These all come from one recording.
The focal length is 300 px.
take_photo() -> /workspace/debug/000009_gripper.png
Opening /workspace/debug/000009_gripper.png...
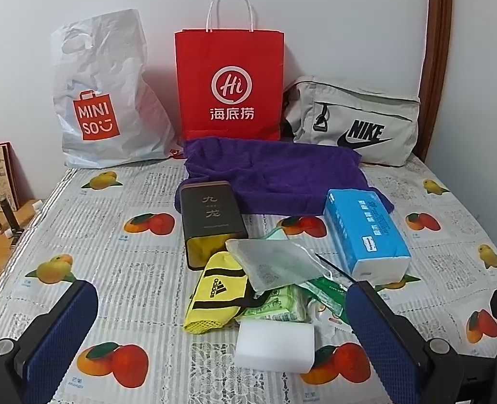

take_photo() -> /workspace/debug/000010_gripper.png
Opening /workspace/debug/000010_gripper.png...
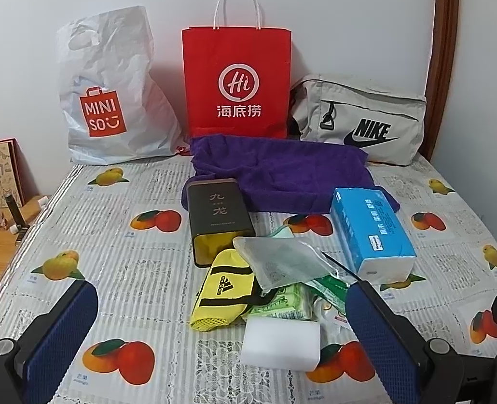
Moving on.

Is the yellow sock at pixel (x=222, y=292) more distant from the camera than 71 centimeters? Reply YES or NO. NO
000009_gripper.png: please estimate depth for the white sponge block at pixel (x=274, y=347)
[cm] 27.5
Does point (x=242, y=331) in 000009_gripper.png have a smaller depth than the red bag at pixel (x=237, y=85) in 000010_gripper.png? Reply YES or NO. YES
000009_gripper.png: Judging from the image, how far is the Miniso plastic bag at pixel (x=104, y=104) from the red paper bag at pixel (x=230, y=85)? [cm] 26.4
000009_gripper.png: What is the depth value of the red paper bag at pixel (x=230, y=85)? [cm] 59.7
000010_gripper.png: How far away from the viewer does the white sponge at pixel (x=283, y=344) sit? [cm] 27.8
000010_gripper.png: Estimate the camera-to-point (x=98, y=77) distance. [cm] 46.1
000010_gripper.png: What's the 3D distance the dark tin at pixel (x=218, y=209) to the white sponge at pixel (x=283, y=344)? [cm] 19.5
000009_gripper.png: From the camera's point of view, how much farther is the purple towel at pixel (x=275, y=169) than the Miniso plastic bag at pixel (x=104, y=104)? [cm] 12.3
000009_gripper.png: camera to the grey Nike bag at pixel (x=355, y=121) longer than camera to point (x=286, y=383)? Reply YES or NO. YES
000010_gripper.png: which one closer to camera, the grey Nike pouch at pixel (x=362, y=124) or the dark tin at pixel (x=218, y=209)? dark tin
